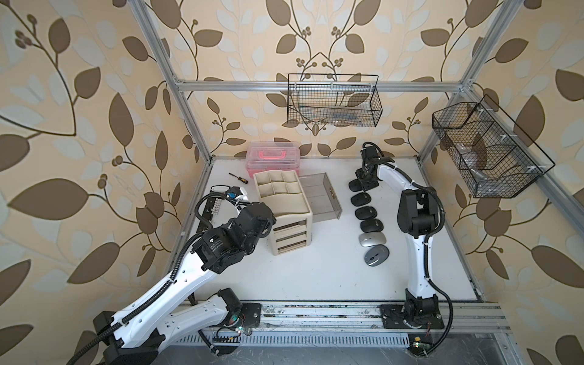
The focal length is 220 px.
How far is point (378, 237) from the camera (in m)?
0.932
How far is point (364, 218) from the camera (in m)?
0.984
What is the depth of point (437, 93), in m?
0.979
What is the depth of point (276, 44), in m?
0.838
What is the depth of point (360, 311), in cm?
76.0
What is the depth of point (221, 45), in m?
0.841
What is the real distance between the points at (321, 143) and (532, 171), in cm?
80.0
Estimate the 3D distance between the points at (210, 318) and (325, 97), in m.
0.883
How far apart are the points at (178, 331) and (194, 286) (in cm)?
16.7
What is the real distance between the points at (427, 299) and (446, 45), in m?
0.889
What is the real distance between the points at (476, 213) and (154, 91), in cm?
133.6
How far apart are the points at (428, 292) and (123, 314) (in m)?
0.733
